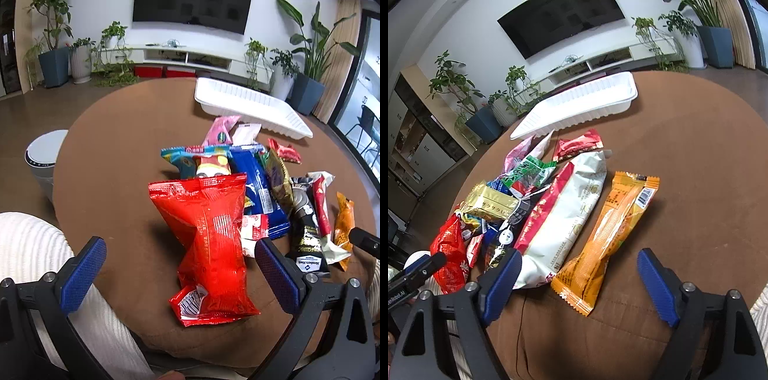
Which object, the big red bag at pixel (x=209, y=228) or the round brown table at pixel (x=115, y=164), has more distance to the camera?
round brown table

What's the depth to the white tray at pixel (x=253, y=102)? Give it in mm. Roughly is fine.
405

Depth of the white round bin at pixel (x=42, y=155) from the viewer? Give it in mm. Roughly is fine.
399

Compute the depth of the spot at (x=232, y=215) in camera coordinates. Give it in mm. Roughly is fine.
110

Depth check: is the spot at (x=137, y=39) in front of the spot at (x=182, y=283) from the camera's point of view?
No

